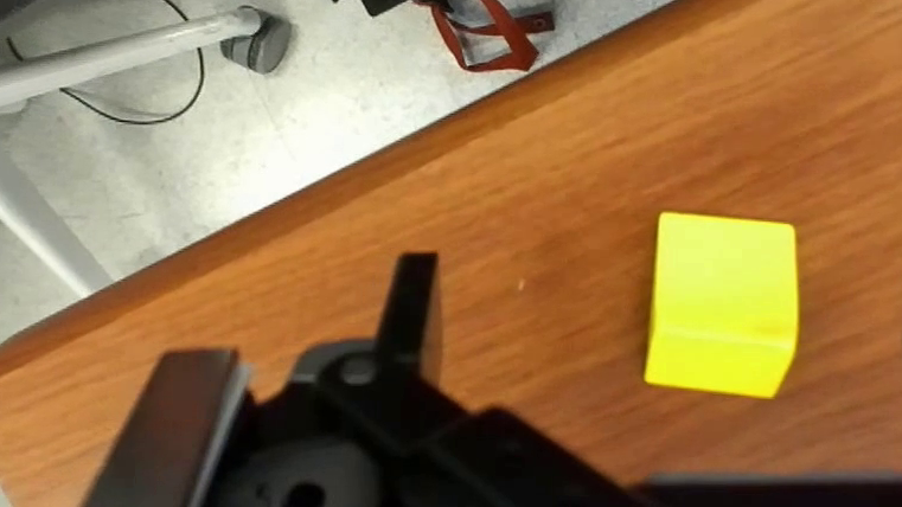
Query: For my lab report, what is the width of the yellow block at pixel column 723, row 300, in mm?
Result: Approximately 30 mm.
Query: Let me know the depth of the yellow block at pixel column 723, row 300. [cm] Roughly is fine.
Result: Looks like 18 cm.
